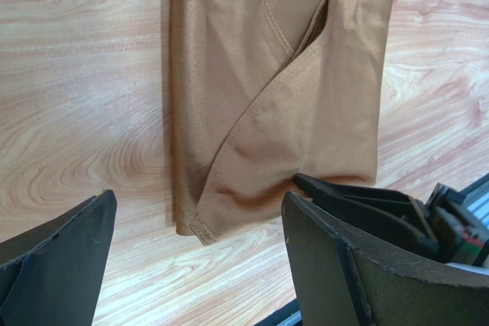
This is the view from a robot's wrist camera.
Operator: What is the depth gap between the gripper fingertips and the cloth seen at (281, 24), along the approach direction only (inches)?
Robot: 5.9 in or so.
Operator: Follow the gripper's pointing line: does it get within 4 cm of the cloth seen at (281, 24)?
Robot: no
